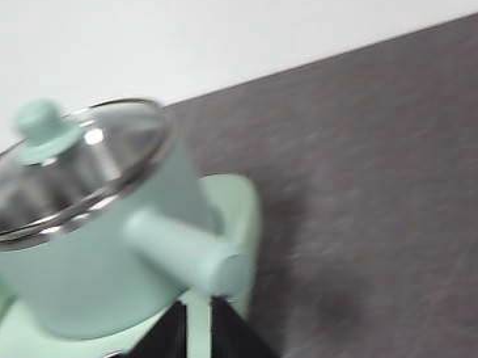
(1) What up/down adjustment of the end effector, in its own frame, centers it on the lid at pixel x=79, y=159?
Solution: 2.2 inches down
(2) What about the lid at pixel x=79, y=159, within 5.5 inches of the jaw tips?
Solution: no
